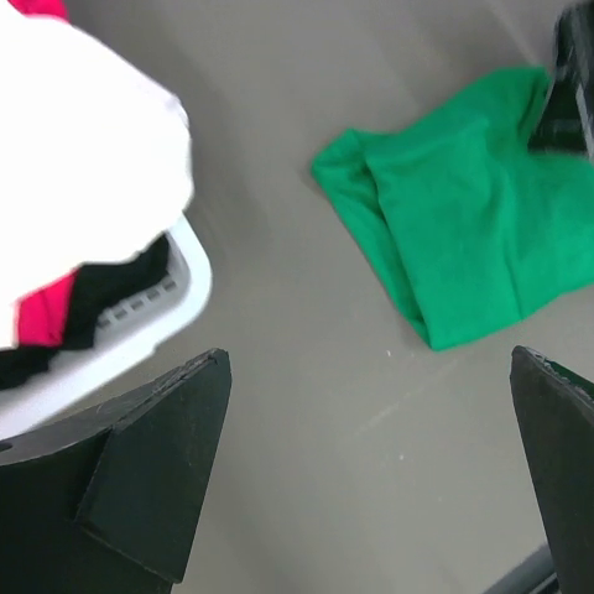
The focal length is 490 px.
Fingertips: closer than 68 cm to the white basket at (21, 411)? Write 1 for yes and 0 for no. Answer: 1
